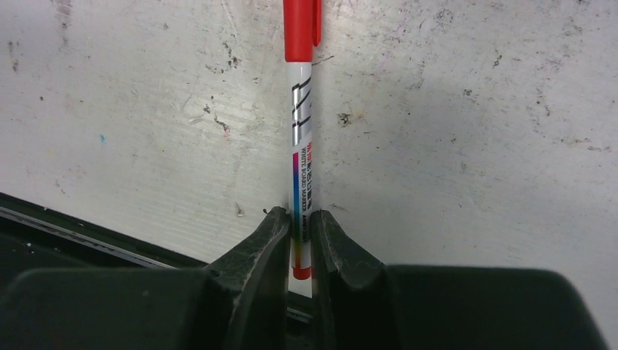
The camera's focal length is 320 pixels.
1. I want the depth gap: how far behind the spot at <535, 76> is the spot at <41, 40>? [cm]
2.1 cm
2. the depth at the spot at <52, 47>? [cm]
14.5 cm
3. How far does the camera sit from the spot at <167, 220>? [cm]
16.8 cm
